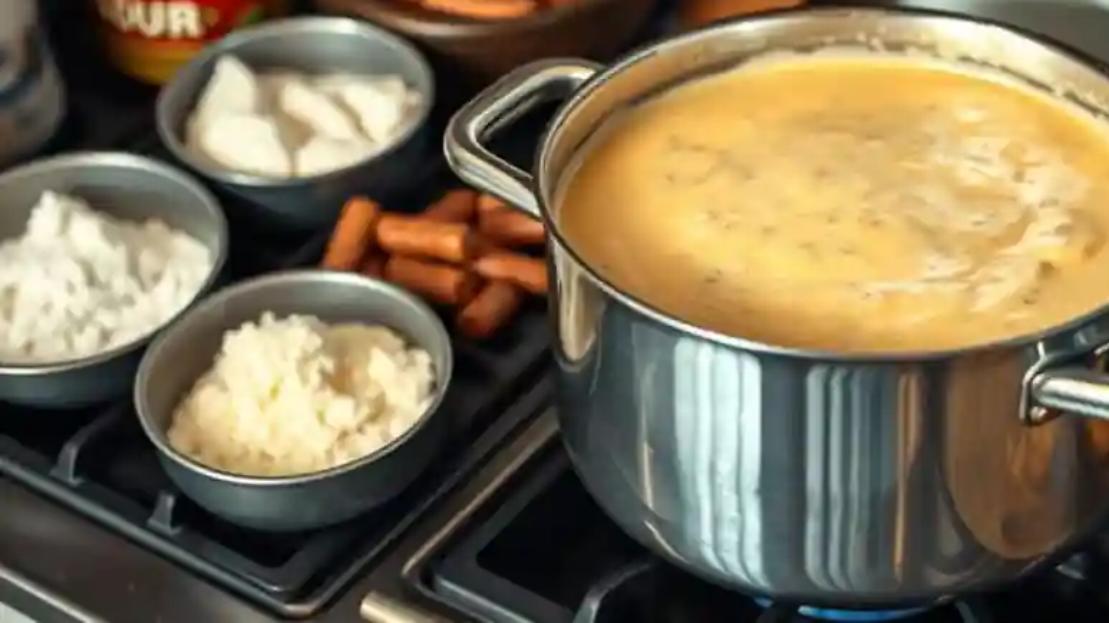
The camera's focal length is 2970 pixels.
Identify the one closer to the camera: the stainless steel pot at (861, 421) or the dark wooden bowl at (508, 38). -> stainless steel pot
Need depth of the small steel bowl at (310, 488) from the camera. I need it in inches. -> 43.0
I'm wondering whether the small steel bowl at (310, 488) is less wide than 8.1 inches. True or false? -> true
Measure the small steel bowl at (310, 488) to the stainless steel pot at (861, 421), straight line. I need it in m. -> 0.229
